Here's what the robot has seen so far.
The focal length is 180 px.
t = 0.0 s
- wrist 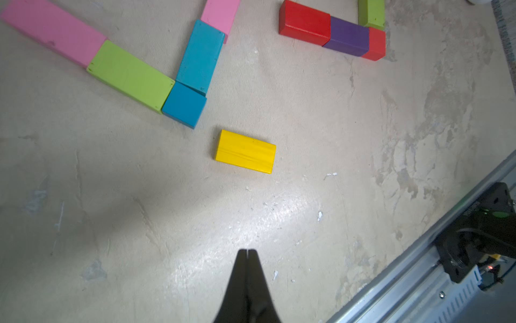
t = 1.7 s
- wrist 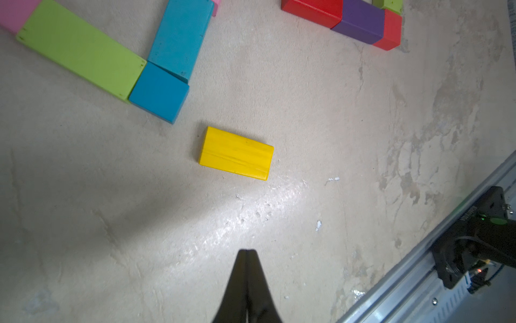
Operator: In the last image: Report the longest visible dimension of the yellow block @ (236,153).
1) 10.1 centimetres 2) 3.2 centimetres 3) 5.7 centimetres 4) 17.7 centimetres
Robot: 3
